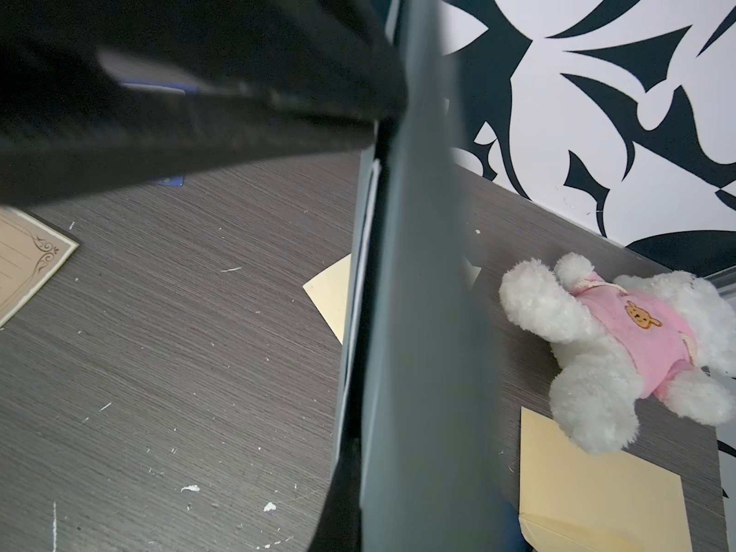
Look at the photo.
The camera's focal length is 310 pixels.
At what distance from the camera does the spot at (164, 316) appear, in cm?
I'd estimate 34.1 cm.
For this image, determine the depth of the spot at (691, 382). Give it in cm.
Looks like 32.0 cm.
Depth to the spot at (21, 469), please. Give it in cm.
Around 27.1 cm.
The spot at (655, 291) and the spot at (641, 362): which of them is farther from the lens?
It would be the spot at (655, 291).
